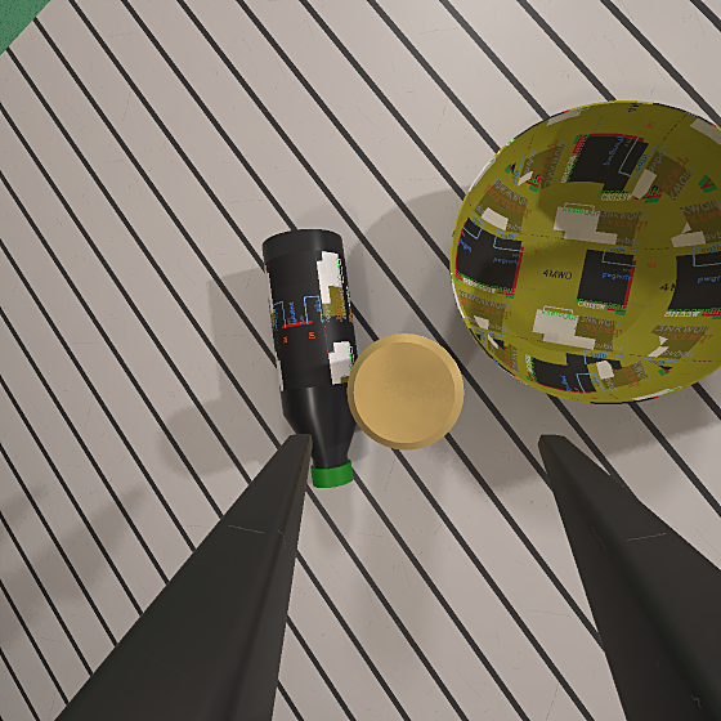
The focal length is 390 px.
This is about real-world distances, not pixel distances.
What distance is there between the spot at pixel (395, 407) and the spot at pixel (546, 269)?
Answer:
184 mm
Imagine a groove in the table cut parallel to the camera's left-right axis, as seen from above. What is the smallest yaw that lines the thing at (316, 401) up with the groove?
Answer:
82°
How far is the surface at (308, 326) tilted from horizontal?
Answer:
11°
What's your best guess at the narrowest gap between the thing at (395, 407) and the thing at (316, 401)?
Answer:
13 mm
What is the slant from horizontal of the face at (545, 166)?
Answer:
58°
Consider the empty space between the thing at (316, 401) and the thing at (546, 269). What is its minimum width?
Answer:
74 mm
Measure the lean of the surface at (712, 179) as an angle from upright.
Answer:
16°
